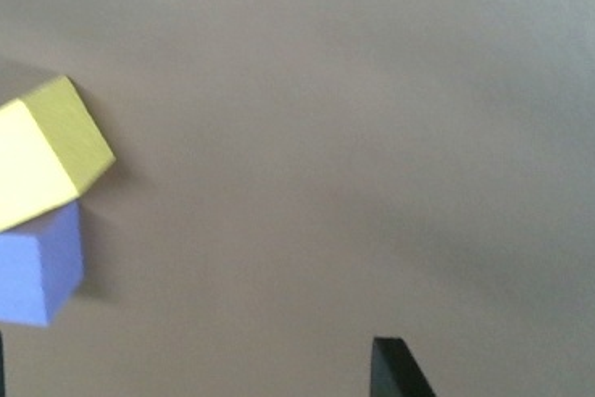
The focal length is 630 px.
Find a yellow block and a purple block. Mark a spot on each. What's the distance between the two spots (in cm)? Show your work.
Yellow block: at (31, 157), depth: about 33.7 cm
Purple block: at (16, 275), depth: about 36.2 cm
Gap in the image plane: about 7.1 cm
Depth gap = 36.2 - 33.7 = 2.5 cm
Distance = sqrt(gap in the image plane^2 + depth gap^2) = sqrt(7.1^2 + 2.5^2) = 7.5 cm
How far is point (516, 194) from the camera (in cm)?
36.5
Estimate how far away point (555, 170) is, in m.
0.36
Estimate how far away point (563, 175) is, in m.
0.36
